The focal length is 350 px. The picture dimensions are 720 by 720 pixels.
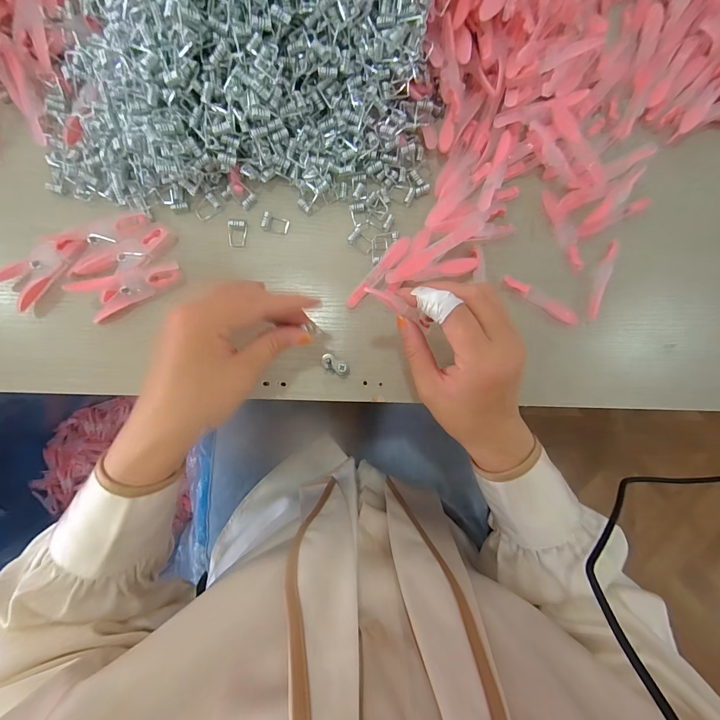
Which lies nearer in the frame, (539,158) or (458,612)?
(458,612)

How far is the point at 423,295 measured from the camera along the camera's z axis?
0.23 metres

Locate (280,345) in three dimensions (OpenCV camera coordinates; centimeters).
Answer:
(-5.4, -1.0, 24.2)

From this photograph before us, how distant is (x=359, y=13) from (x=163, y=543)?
1.466 ft

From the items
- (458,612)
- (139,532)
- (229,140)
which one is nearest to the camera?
(458,612)

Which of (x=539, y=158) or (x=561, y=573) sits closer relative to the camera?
(x=561, y=573)

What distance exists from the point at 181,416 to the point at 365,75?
29.5 cm

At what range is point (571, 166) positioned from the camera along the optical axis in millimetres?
331

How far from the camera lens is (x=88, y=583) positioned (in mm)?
241

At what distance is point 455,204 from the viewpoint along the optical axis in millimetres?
314

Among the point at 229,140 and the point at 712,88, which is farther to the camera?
the point at 712,88

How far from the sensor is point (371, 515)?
308mm

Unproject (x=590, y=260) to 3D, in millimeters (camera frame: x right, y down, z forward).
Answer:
(210, -90, 321)

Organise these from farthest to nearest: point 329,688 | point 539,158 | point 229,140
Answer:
point 539,158 → point 229,140 → point 329,688

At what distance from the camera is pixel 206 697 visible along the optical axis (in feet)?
0.57

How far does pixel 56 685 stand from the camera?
0.17 m

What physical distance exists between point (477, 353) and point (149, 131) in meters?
0.28

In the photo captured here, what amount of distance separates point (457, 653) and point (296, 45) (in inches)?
16.61

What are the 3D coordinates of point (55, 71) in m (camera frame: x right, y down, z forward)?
(-0.254, -0.240, 0.294)

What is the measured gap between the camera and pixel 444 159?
322 mm

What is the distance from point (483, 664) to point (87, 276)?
0.39 m

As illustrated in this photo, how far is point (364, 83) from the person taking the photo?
0.942ft

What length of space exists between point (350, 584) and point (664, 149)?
48.0cm
